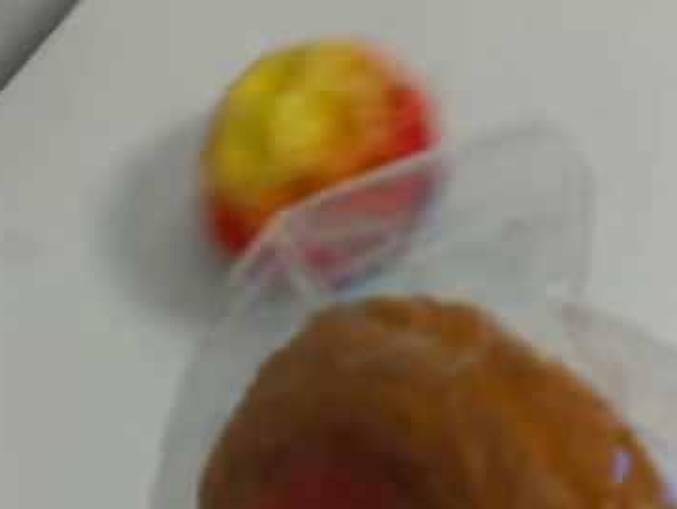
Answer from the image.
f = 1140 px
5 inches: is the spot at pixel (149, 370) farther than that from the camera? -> yes
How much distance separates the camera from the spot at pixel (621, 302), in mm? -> 345
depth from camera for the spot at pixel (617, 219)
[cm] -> 34.8
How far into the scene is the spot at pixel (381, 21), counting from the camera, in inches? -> 14.1
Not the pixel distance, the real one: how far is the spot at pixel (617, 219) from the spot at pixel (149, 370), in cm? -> 14.6
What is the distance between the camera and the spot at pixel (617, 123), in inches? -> 13.9
